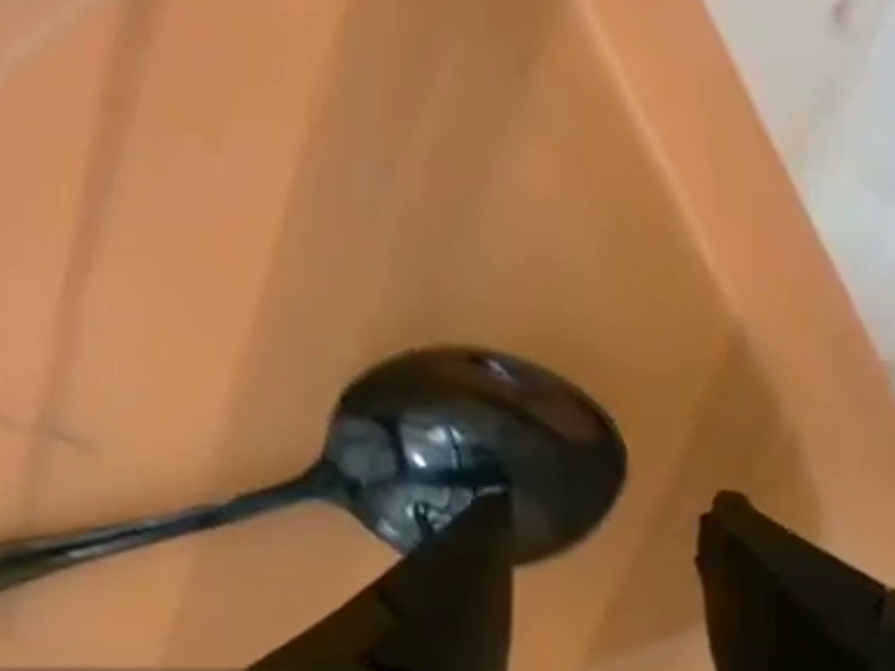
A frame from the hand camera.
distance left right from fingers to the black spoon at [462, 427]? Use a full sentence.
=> The left/right gap between the gripper fingers and the black spoon at [462, 427] measures 2.4 centimeters to the left.
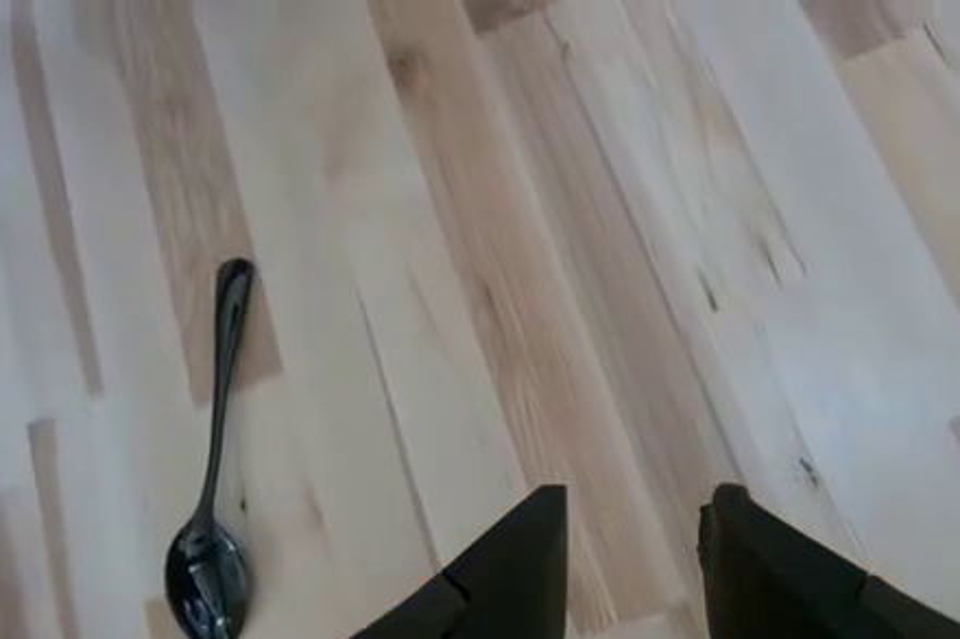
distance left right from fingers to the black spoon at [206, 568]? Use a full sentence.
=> The left/right gap between the gripper fingers and the black spoon at [206, 568] measures 16.0 centimeters to the left.
